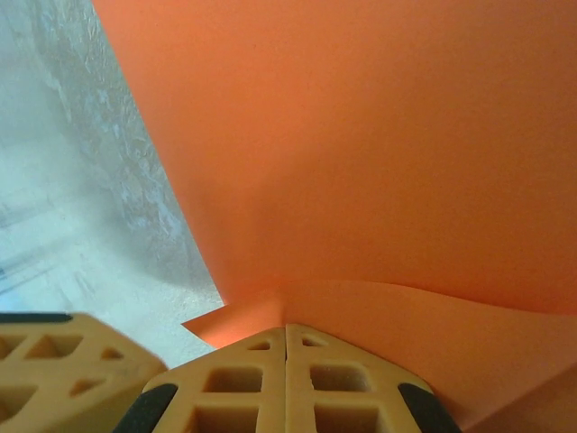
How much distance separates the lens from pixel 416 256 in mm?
60

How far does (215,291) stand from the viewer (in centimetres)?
11.2

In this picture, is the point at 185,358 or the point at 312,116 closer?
the point at 312,116

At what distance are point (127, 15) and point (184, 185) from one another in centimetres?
4.3

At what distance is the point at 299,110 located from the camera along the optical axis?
0.210 ft

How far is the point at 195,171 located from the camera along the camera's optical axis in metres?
0.093

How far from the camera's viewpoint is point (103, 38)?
0.308 feet

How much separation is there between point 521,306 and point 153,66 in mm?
89

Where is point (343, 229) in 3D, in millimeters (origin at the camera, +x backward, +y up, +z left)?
(-69, -3, -11)

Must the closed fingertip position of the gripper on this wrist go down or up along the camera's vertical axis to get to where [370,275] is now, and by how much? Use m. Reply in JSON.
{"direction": "up", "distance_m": 0.022}

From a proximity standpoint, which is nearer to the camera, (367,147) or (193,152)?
(367,147)

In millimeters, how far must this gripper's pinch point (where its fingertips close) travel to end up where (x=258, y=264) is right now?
23

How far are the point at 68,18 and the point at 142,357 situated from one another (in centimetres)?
9.6

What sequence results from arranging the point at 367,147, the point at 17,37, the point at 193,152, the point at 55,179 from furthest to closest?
1. the point at 55,179
2. the point at 17,37
3. the point at 193,152
4. the point at 367,147

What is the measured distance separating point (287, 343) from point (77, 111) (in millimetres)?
107

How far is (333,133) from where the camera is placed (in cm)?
6.1

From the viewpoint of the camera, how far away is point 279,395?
60 mm

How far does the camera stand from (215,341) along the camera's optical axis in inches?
4.62

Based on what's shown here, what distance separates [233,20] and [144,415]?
0.068 metres

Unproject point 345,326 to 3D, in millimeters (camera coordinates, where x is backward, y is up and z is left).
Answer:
(-77, -24, -13)

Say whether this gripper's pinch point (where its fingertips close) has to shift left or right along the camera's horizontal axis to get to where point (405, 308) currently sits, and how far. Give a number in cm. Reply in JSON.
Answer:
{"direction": "right", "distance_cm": 2.1}

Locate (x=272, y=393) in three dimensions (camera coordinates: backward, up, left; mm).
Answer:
(-61, -31, 2)

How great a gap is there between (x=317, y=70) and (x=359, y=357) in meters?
0.056

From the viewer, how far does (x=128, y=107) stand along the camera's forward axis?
0.328 feet

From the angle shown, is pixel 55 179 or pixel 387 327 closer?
pixel 387 327

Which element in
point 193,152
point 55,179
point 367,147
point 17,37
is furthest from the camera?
point 55,179

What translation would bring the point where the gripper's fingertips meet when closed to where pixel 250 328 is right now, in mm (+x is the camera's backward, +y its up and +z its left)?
(-9, 1, 11)
